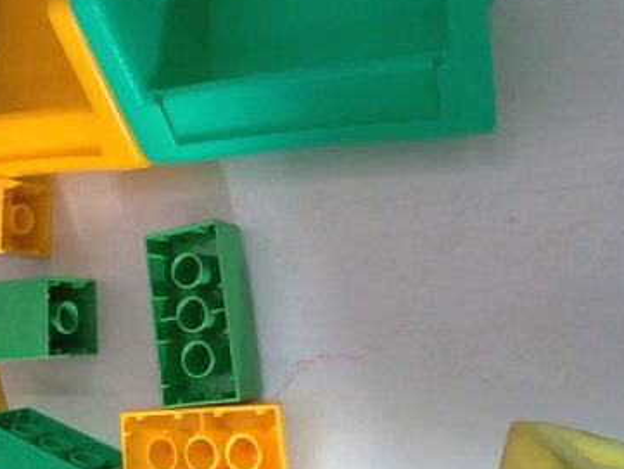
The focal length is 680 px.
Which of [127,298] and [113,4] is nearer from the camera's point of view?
[113,4]

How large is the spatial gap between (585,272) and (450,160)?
0.055 meters

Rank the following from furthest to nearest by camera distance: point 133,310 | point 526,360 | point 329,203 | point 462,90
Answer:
point 133,310 → point 329,203 → point 526,360 → point 462,90

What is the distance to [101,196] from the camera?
288 mm

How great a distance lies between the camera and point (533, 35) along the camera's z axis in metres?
0.235

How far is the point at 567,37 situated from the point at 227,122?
0.378ft

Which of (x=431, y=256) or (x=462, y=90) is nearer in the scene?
(x=462, y=90)

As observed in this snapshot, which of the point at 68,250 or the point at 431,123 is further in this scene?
the point at 68,250

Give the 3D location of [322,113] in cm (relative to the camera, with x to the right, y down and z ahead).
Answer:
(0.3, -3.9, 21.7)

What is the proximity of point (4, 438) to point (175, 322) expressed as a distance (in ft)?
0.272

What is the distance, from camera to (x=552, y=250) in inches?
8.89

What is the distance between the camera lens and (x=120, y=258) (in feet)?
0.923

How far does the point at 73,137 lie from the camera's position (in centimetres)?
24.7

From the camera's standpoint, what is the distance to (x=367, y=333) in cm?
24.3

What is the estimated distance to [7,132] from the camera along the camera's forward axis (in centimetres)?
25.4

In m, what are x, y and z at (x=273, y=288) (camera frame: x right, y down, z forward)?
(-0.015, 0.020, 0.256)

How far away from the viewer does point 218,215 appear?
267 millimetres

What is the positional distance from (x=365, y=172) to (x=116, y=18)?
102 millimetres

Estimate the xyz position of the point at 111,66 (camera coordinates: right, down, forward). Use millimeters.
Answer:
(-66, -55, 216)

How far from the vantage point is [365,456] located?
23.8cm

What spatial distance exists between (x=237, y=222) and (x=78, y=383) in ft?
0.325

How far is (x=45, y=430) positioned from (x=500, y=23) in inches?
9.33

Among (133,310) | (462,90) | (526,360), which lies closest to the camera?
(462,90)
